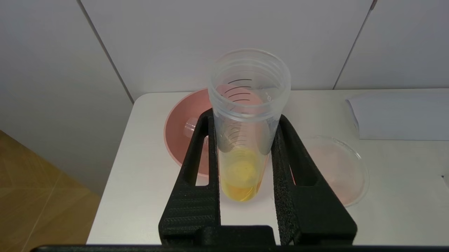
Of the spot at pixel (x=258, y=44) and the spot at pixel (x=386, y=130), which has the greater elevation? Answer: The spot at pixel (x=258, y=44)
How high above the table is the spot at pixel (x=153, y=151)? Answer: 0.0 cm
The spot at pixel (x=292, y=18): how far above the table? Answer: 14.2 cm
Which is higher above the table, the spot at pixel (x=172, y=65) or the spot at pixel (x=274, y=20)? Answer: The spot at pixel (x=274, y=20)
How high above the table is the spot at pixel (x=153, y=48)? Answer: 10.4 cm
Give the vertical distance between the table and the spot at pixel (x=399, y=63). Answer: 5.4 cm
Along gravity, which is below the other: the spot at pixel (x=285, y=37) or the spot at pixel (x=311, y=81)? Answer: The spot at pixel (x=311, y=81)
